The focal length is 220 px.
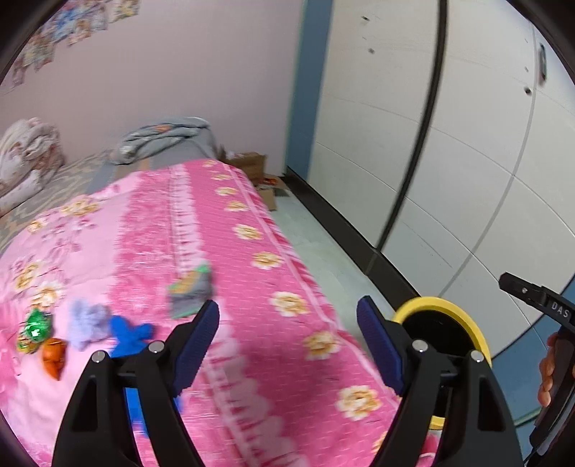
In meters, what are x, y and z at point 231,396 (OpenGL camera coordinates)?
(-0.059, -0.162, -0.189)

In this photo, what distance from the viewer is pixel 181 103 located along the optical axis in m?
1.144

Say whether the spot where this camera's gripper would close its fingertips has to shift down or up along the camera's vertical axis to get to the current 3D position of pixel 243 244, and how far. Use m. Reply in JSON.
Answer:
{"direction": "up", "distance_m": 0.035}

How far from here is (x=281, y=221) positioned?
147.3cm

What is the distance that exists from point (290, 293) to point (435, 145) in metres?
0.741

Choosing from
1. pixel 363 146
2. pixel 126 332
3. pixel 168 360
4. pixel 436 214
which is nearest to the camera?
pixel 168 360

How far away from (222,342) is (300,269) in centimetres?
20.1

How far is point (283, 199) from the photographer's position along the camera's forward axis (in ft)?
5.571

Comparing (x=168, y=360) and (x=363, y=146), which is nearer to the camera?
(x=168, y=360)

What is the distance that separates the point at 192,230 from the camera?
401mm

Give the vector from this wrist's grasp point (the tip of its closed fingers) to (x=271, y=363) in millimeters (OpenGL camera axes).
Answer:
(-18, -104, -100)

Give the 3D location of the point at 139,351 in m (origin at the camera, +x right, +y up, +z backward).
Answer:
(-0.169, -0.121, -0.188)

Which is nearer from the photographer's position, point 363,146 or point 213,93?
point 363,146

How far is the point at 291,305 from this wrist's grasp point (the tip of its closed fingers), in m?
0.182

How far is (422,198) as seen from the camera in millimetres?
732

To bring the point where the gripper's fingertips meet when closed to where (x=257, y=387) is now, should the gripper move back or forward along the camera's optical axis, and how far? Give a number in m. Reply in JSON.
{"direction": "forward", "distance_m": 0.072}

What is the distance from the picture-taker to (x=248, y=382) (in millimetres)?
206

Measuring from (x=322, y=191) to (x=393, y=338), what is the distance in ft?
4.489

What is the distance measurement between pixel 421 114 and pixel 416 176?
0.843ft

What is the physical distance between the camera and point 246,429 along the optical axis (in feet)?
0.523

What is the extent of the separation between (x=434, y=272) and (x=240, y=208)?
764mm

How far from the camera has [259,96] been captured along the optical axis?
1.329 metres

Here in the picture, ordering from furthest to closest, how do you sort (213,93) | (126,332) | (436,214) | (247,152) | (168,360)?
(247,152)
(213,93)
(436,214)
(126,332)
(168,360)

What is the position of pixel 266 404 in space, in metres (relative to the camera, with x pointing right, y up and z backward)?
(-0.022, -0.167, -0.187)

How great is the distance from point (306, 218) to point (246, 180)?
37.20 inches

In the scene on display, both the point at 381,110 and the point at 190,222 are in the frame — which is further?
the point at 381,110

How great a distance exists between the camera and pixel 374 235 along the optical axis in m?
1.039
